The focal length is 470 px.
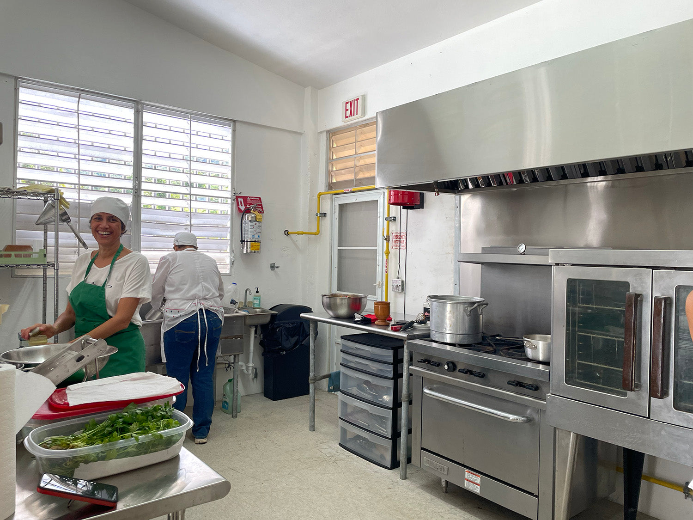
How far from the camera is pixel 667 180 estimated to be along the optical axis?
2.59 metres

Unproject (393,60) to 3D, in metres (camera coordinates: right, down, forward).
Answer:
(0.43, -1.85, 4.38)

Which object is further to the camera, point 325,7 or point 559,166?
point 325,7

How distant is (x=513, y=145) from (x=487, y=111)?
0.92ft

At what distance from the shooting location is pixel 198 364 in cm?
381

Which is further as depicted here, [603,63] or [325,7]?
[325,7]

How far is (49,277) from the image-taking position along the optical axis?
12.6ft

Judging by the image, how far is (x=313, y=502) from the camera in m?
2.86

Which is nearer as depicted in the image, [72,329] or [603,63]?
[603,63]

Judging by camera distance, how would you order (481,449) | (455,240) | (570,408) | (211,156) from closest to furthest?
(570,408) → (481,449) → (455,240) → (211,156)

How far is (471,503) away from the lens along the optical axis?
2.89m

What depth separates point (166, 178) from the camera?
4477 millimetres

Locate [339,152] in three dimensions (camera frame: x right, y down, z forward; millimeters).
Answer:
(-79, -1175, 5172)

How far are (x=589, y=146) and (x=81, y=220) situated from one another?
379cm

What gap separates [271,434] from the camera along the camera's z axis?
3.91 meters

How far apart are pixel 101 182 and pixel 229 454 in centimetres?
252

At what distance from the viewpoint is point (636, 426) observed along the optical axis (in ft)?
6.65

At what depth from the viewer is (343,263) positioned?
518 cm

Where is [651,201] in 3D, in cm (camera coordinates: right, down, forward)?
(171, -33, 265)

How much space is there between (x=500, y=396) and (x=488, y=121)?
5.11 ft

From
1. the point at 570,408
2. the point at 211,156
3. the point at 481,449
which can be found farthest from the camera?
the point at 211,156

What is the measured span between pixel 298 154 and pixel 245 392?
2.69m

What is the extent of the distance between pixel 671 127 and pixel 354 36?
2.80 metres
